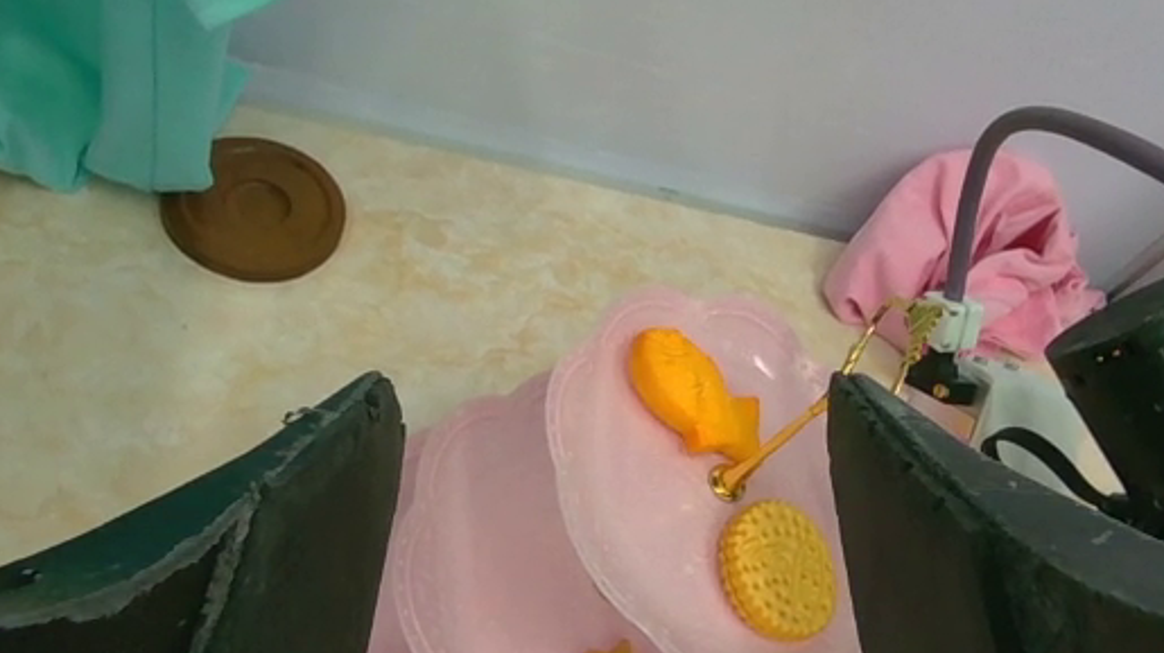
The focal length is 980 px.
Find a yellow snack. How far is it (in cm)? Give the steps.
Position in the image: (774, 552)
Edges: (754, 503), (800, 641)
Apparent span = √((800 − 754)² + (641 − 503)²) = 145 px
True span ≈ 4.7 cm
Depth = focal length × true span ÷ apparent span = 980 × 4.7 ÷ 145 = 31.8 cm
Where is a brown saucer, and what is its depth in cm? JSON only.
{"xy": [261, 227], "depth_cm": 59.6}
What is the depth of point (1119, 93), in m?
0.784
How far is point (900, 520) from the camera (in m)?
0.110
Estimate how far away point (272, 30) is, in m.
0.665
